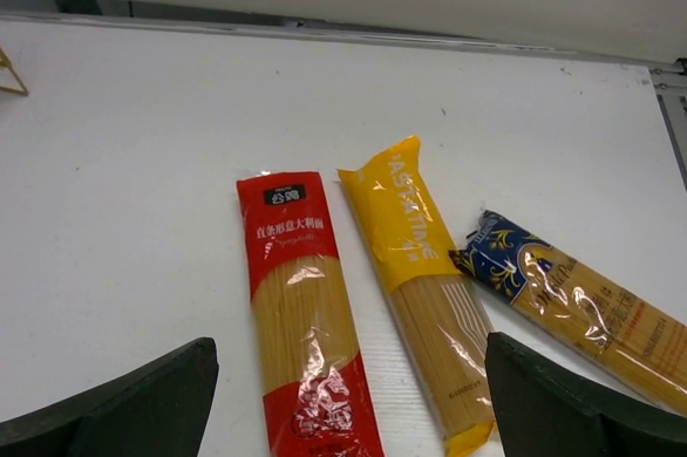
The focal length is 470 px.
Operator: Which direction, left or right as seen in the image, should the yellow pack at pixel [443, 327] be nudged to get it farther from the red pack at pixel [321, 427]?
Robot: right
Operator: To pass between the yellow pack at pixel [443, 327] and the red pack at pixel [321, 427] without going around either, which side of the yellow pack at pixel [443, 327] should the fingers skim past, right or left?
Robot: left
